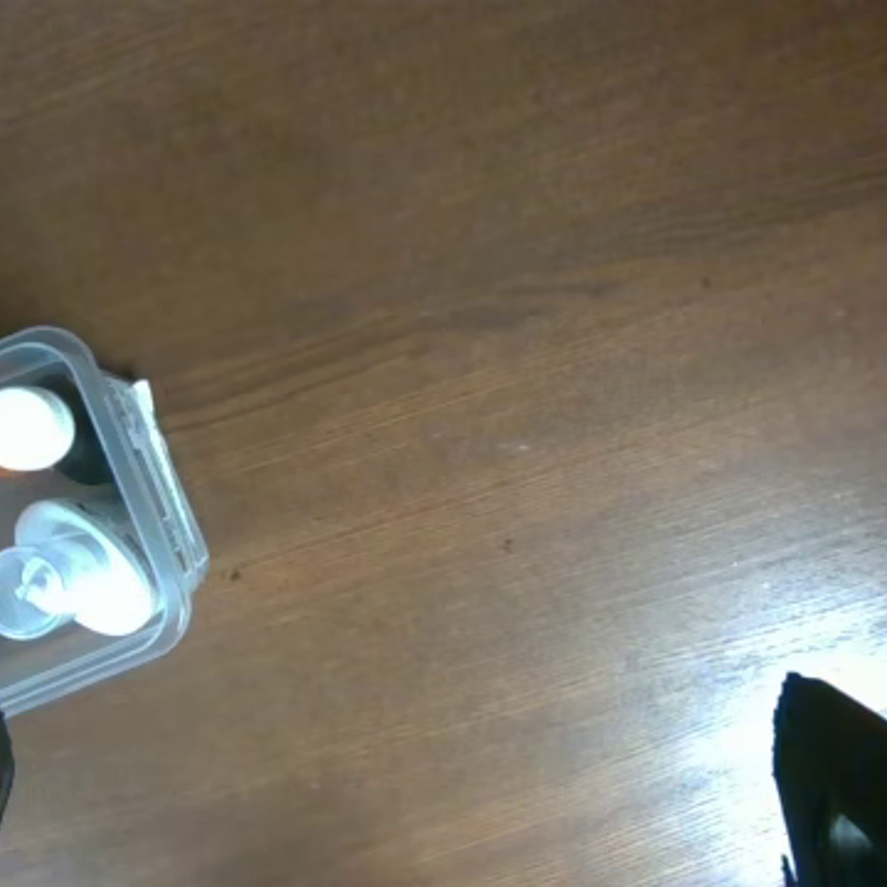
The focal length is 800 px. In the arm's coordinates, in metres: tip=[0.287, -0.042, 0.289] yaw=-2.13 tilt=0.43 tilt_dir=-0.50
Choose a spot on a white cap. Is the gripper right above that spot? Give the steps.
White cap: pixel (25, 422)
Spot straight below the gripper: (379, 511)
Error right in the picture: about -0.123 m
Error up in the picture: about 0.041 m
Picture right, in the arm's axes = (cos(yaw), sin(yaw)) = (cos(-2.13), sin(-2.13)) = (-0.531, -0.848)
Picture up, in the arm's axes = (-sin(yaw), cos(yaw)) = (0.848, -0.531)
Move = error right * picture right + error up * picture up = -0.123 * (-0.531, -0.848) + 0.041 * (0.848, -0.531) = (0.100, 0.083) m
Goal = tip + move = (0.287, -0.042) + (0.100, 0.083) = (0.387, 0.041) m
Distance to move = sqrt(0.100^2 + 0.083^2) = 0.130 m
Lined up (within 0.02 m)? 0.130 >= 0.02, so no
